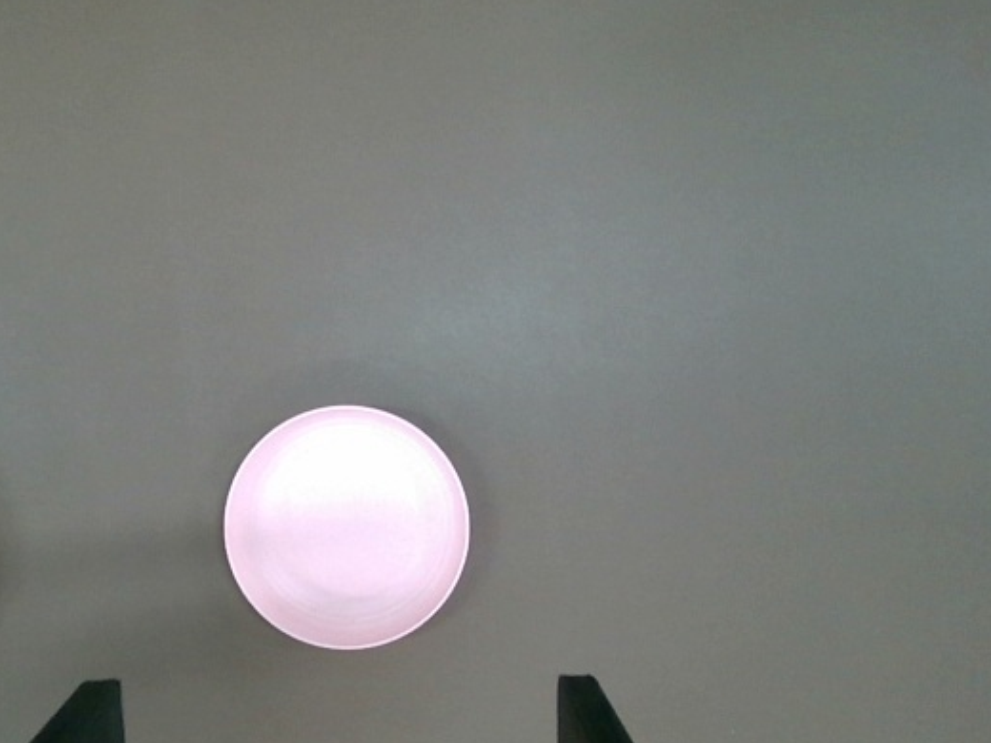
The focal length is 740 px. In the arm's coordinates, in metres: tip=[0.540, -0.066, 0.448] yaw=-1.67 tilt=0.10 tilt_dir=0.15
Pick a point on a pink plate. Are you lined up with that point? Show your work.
Pink plate: pixel (349, 524)
Going straight down, the gripper lands at: (385, 486)
Gap right in the image: about -0.030 m
Gap up in the image: about -0.031 m
Image right, in the arm's axes = (cos(yaw), sin(yaw)) = (cos(-1.67), sin(-1.67)) = (-0.099, -0.995)
Image up, in the arm's axes = (-sin(yaw), cos(yaw)) = (0.995, -0.099)
Move = gap right * image right + gap up * image up = -0.030 * (-0.099, -0.995) + (-0.031) * (0.995, -0.099) = (-0.028, 0.033) m
Goal = tip + move = (0.540, -0.066) + (-0.028, 0.033) = (0.512, -0.033) m
Length of the move = sqrt((-0.028)^2 + 0.033^2) = 0.043 m
Lined up (within 0.02 m)? 0.043 >= 0.02, so no
